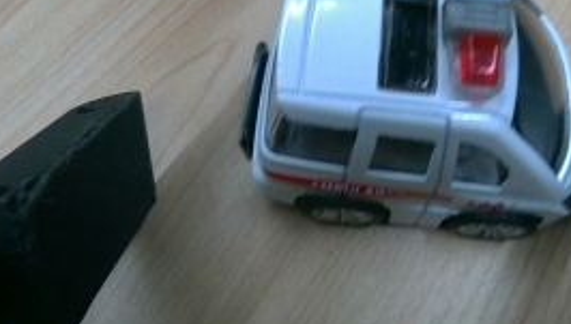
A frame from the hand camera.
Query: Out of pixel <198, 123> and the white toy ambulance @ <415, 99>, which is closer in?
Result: The white toy ambulance @ <415, 99> is closest.
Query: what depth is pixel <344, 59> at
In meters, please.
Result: Maybe 0.077 m.
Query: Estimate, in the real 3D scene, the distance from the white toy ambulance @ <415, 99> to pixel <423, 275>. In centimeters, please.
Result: That's roughly 3.9 cm.
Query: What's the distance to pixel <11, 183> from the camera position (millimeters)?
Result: I'd estimate 62 mm.
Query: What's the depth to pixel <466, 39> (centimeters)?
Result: The camera is 7.3 cm from pixel <466, 39>.
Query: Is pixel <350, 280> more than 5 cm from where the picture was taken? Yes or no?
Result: Yes.
